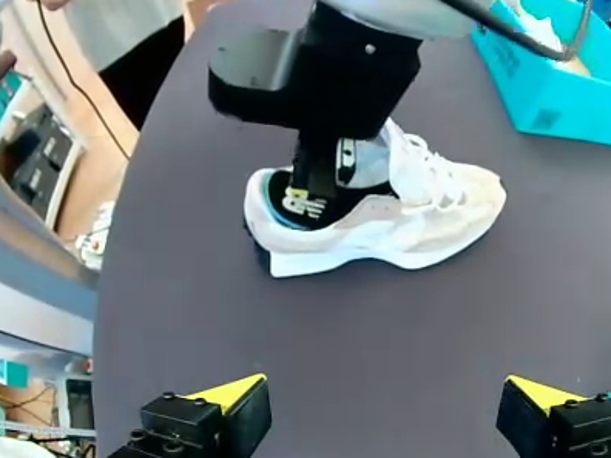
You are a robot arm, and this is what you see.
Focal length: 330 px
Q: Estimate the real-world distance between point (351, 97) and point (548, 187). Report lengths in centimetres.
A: 37.4
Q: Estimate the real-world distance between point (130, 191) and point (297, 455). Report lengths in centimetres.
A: 44.7
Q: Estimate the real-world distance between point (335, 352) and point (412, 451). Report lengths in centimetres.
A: 13.5
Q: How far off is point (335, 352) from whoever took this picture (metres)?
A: 0.324
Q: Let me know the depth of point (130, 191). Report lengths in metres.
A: 0.478
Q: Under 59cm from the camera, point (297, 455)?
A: Yep.
